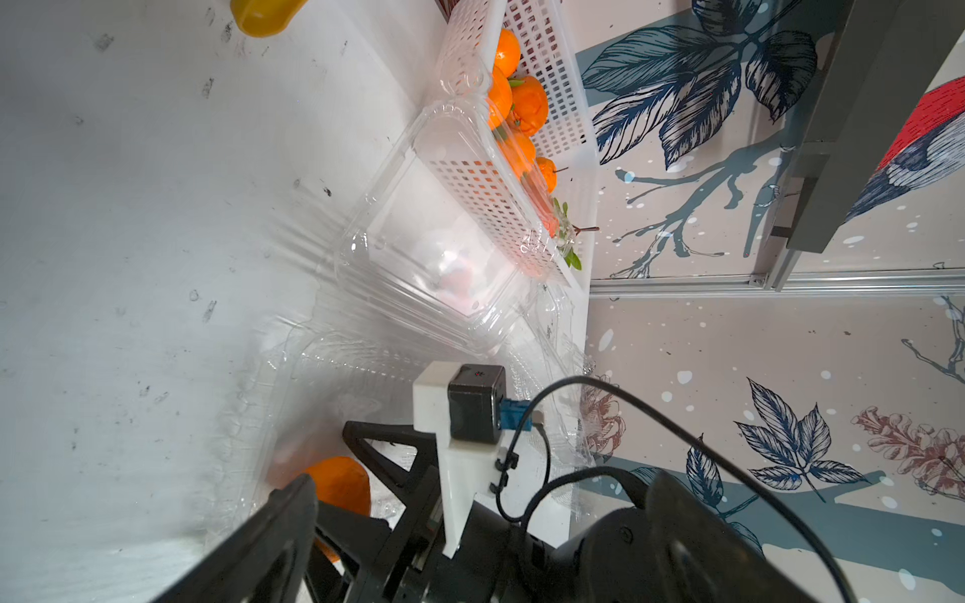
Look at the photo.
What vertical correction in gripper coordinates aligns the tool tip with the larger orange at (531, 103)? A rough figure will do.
10 cm up
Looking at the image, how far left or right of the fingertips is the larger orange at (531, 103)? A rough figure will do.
6 cm right
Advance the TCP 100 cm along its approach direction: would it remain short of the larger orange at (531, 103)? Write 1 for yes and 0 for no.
0
